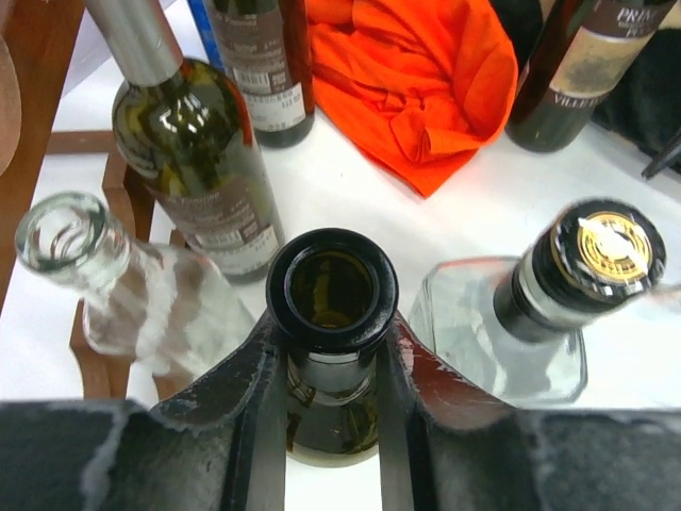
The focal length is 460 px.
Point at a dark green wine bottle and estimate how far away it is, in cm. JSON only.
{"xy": [598, 31], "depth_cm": 32.1}
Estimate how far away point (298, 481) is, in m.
0.348
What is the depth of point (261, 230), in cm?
33.6
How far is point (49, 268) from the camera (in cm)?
14.4
